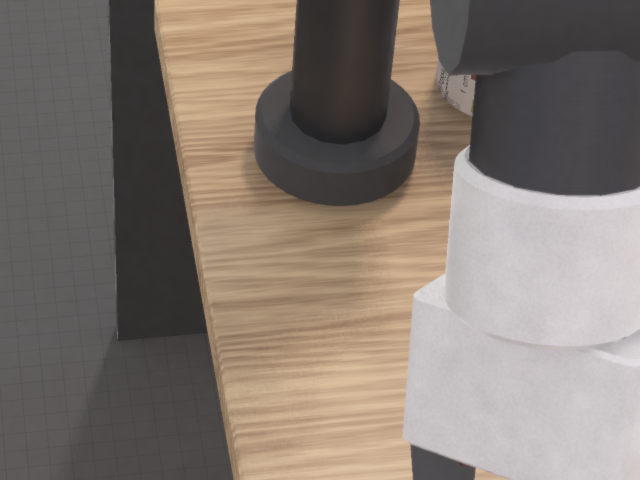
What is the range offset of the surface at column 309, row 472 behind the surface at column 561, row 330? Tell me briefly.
40.5 cm.
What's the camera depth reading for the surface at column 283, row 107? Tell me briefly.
Somewhere near 113.4 cm.
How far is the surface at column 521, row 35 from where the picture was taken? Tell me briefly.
About 54.1 cm from the camera.
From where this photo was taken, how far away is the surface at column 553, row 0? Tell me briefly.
That's 53.4 cm.
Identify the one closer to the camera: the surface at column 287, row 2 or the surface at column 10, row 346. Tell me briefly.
The surface at column 287, row 2 is closer to the camera.
